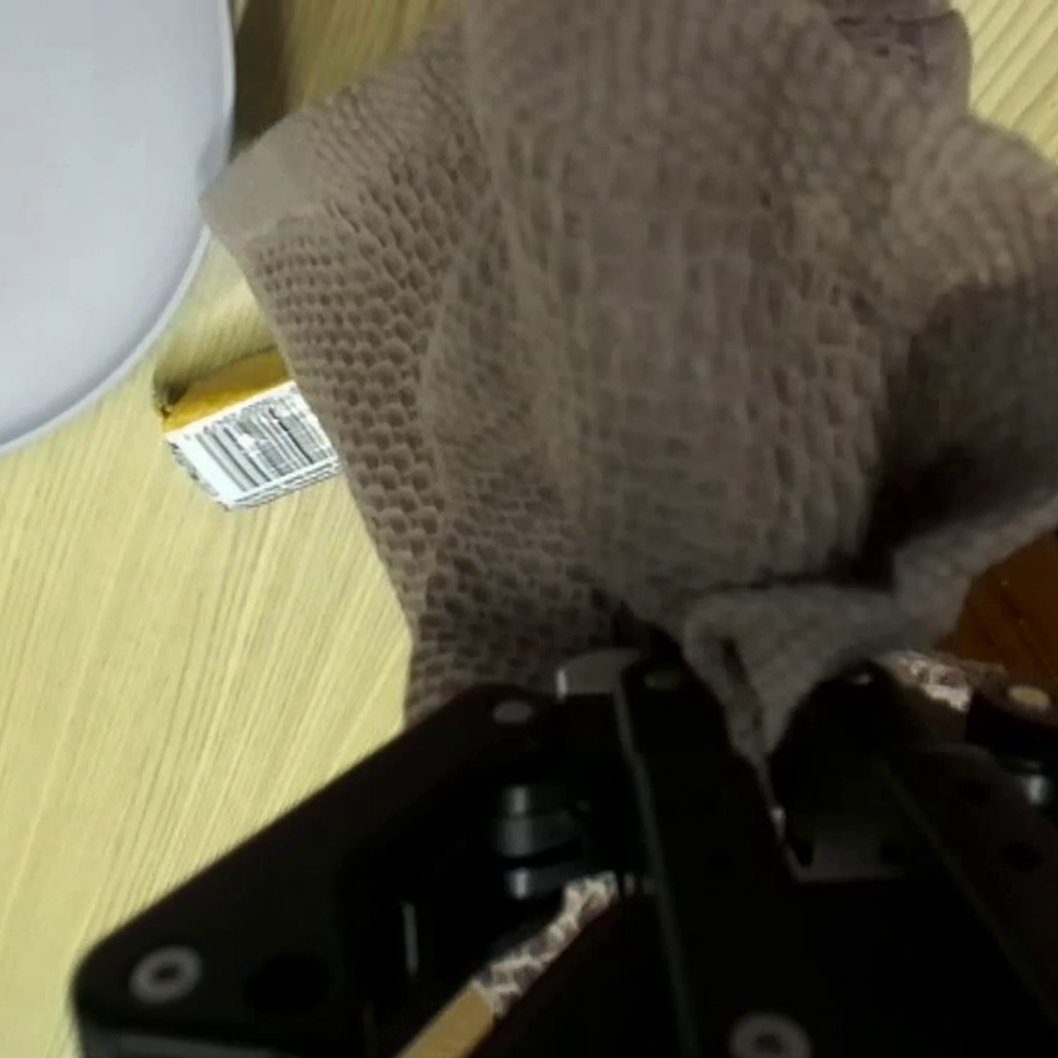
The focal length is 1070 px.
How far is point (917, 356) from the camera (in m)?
0.13
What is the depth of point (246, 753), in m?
0.46
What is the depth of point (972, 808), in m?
0.09
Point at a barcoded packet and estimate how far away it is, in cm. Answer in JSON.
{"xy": [254, 434], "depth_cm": 30.6}
